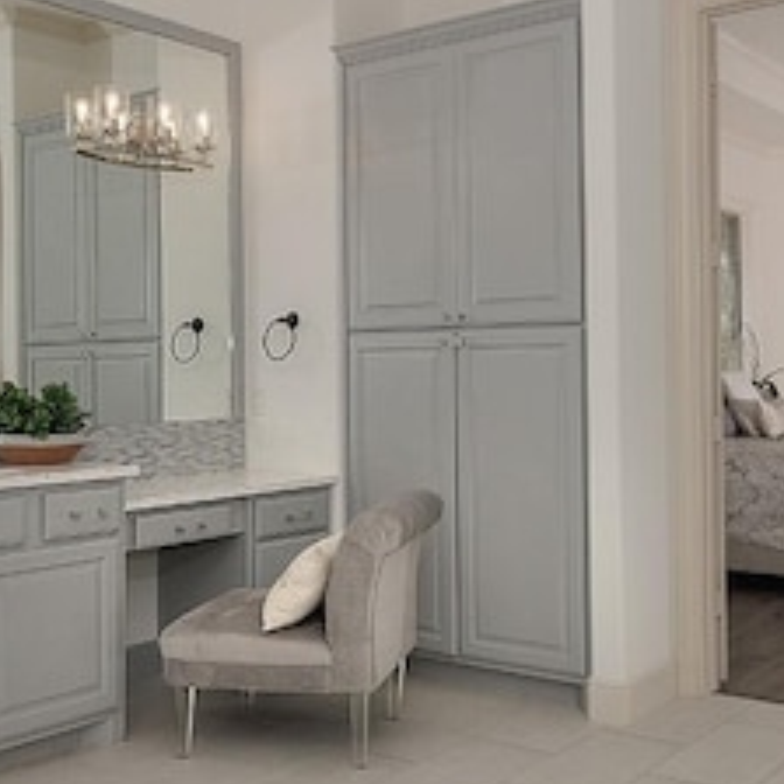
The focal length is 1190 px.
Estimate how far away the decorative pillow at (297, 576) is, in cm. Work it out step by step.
Edge pixels: (341, 533), (264, 632)
True size ≈ 38.5 cm
Size in pixels = √((341 − 264)² + (632 − 533)²) = 125 px
Depth = focal length × true size ÷ size in pixels = 1190 × 38.5 ÷ 125 = 366.5 cm
